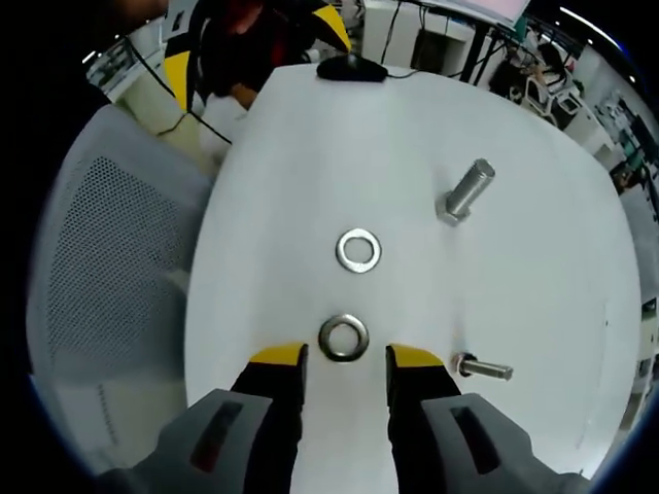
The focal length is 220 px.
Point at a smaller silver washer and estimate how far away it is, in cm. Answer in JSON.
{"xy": [362, 234], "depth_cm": 17.3}
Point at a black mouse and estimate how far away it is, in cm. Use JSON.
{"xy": [344, 67], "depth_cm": 24.3}
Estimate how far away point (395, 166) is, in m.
0.199
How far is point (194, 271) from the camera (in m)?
0.166
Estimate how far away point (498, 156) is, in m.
0.212
